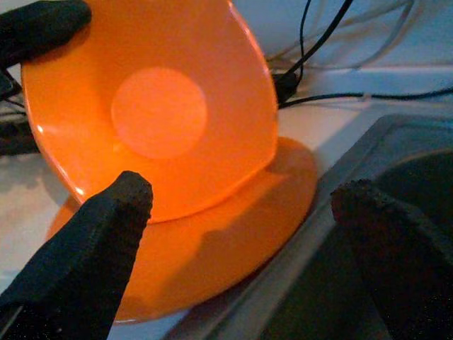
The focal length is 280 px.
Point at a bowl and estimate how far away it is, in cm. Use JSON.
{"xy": [152, 106], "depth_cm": 25.6}
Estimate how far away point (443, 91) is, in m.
0.32
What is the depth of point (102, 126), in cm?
23.5
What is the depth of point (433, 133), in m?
0.27
